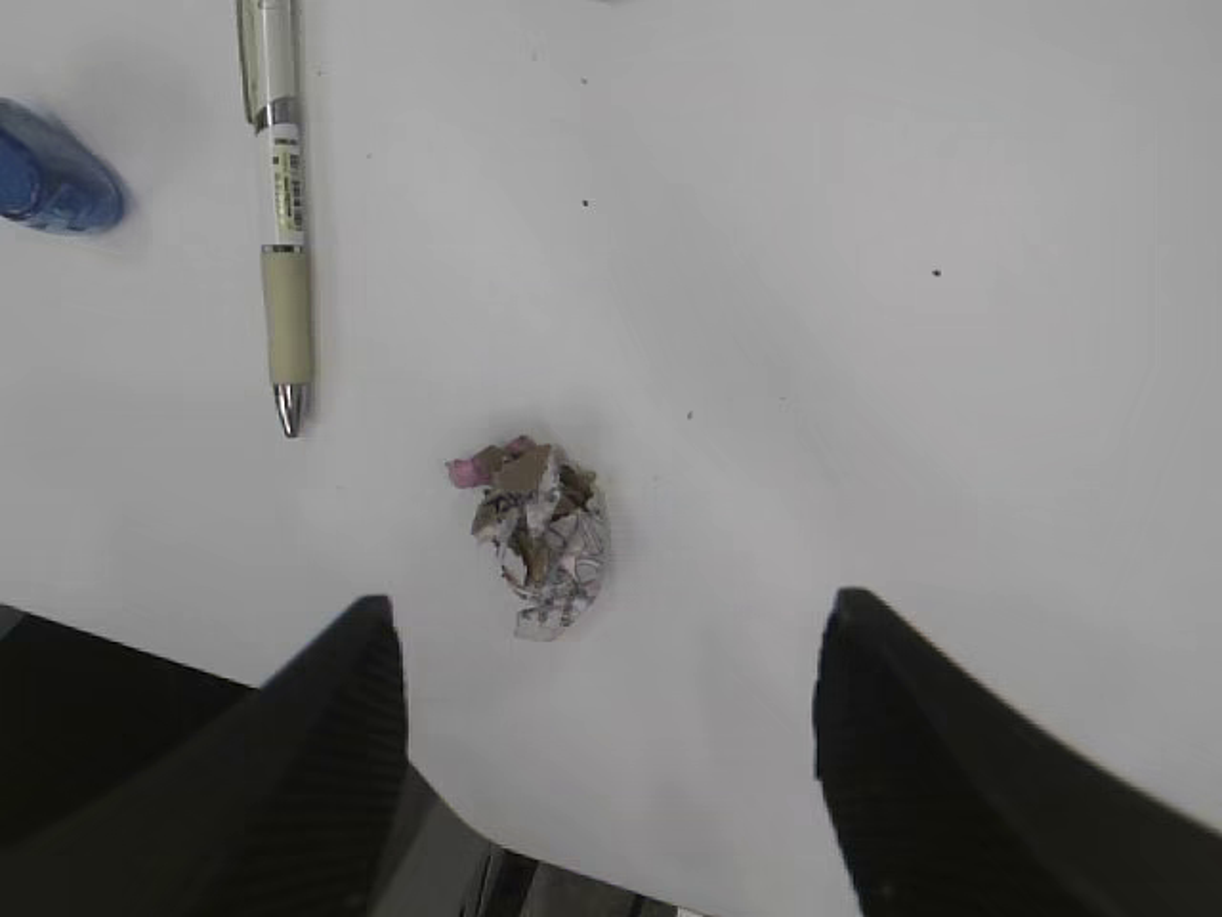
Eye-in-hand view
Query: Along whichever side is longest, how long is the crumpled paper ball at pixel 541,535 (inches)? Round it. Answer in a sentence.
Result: Based on the photo, the length of the crumpled paper ball at pixel 541,535 is estimated at 2 inches.
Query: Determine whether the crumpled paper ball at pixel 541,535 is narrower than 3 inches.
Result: yes
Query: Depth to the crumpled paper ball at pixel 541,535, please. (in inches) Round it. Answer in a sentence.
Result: The distance between the lens and the crumpled paper ball at pixel 541,535 is 11 inches.
